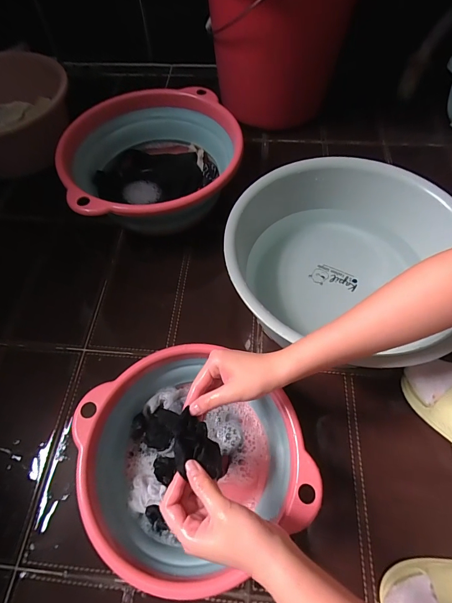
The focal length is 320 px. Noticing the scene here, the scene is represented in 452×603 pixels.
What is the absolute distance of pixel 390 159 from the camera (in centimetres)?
83.9

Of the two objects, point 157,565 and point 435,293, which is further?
point 157,565

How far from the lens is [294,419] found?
40.8 centimetres

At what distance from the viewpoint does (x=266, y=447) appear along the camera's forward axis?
0.468m

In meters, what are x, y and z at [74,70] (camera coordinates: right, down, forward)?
(-0.497, -0.756, 1.061)

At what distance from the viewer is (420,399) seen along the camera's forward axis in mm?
500

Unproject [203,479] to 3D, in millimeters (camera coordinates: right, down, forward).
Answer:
(-21, 165, 300)

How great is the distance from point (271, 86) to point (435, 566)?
3.599 ft

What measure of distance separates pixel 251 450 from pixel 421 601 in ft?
0.817

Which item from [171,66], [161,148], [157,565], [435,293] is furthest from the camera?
[171,66]

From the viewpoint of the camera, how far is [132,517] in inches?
16.19

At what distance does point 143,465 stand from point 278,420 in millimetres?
199

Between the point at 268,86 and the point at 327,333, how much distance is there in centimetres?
88.4

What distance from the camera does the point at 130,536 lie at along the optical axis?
0.385 m

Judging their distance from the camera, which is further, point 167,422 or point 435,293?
point 167,422

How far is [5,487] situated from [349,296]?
2.067 feet

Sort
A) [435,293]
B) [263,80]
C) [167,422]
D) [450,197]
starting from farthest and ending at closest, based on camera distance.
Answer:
1. [263,80]
2. [450,197]
3. [167,422]
4. [435,293]

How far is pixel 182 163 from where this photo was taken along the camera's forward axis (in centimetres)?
73.5

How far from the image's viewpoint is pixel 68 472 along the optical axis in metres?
0.479

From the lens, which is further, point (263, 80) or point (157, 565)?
point (263, 80)

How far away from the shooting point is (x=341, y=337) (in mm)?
328

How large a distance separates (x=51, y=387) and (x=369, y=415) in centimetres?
57.9

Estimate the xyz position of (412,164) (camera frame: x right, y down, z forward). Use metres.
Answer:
(0.487, -0.356, 0.844)
